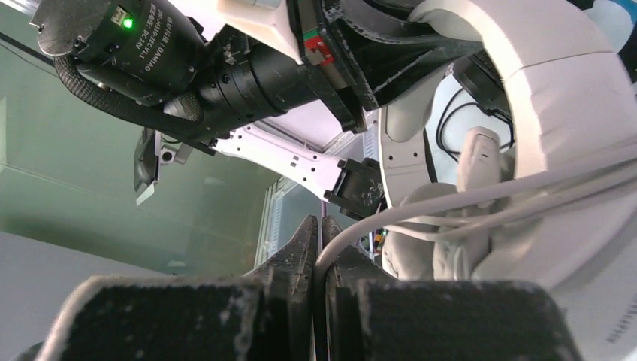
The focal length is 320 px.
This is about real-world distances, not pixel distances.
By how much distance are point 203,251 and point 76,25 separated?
1804 mm

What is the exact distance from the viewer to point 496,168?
0.406 feet

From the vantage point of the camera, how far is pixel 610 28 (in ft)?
1.26

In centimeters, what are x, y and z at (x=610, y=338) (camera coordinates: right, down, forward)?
(11.0, 5.9, 12.1)

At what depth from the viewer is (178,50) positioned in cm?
18.1

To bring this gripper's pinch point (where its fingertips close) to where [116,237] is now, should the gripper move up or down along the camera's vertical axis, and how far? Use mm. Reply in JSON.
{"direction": "down", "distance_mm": 273}

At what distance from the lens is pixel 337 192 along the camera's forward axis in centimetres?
45.0

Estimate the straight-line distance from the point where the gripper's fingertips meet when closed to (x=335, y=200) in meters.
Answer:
0.30

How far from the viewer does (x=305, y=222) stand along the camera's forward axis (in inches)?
5.03

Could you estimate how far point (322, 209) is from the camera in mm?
738

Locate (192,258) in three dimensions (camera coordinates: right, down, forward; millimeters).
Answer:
(-730, 438, 1828)

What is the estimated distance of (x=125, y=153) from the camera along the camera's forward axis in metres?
1.34

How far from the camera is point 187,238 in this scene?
1.73 meters

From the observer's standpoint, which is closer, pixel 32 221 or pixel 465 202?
pixel 465 202

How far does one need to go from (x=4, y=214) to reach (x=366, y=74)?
1.96 m

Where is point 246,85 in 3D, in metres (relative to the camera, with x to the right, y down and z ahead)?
(-0.045, -0.058, 0.196)

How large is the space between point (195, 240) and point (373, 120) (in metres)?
1.37

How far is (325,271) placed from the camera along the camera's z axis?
0.08 meters

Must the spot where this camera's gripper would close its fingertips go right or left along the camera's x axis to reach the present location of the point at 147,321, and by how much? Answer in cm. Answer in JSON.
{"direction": "left", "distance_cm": 1.6}

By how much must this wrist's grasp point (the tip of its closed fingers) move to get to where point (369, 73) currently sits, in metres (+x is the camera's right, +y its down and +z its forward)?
(0.031, -0.085, 0.052)

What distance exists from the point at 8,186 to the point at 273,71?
1.77 metres

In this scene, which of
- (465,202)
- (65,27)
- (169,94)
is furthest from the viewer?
(169,94)

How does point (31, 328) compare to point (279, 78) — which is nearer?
point (279, 78)

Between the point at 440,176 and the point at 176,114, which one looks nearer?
the point at 176,114

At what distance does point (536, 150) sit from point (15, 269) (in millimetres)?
2006

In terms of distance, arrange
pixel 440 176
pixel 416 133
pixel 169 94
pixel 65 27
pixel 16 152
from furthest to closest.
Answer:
pixel 16 152, pixel 440 176, pixel 416 133, pixel 169 94, pixel 65 27

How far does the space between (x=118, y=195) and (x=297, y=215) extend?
1.08 metres
